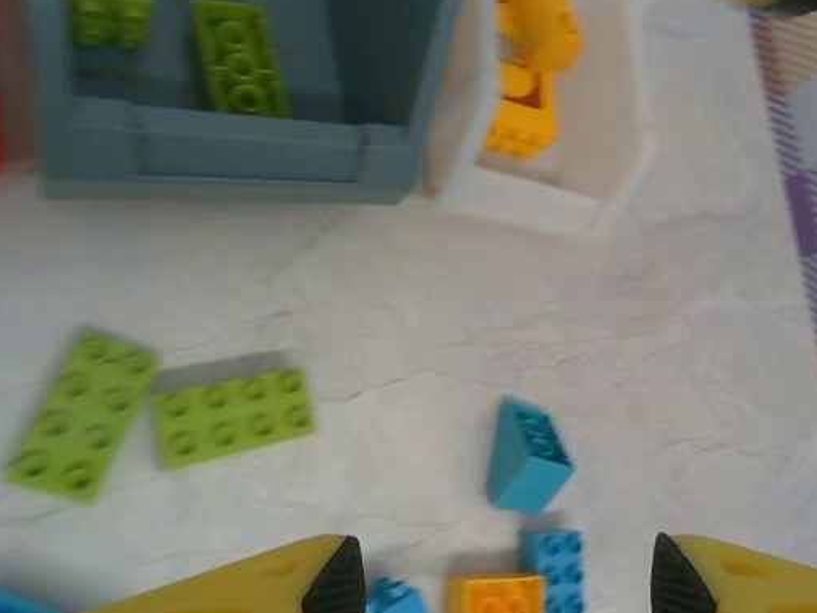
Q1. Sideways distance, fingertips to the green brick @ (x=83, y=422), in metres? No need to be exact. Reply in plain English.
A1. Roughly 0.17 m to the left.

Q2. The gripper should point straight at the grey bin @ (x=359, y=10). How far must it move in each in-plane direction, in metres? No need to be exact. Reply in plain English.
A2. 0.07 m to the left and 0.08 m up, then it's aligned.

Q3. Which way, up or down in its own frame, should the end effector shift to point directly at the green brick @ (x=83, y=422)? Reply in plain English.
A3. To aim directly at the green brick @ (x=83, y=422), the end effector must shift, in its own frame, down.

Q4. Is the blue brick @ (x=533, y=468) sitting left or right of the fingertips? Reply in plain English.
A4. right

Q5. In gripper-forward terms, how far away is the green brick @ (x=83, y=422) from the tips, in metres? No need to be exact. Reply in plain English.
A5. Close to 0.14 m.

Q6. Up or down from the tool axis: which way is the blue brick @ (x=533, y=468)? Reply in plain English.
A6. In the gripper frame, pointing straight at the blue brick @ (x=533, y=468) requires the gripper to move down.

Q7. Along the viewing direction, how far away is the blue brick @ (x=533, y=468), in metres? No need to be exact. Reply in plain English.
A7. It's roughly 0.34 m from the lens.

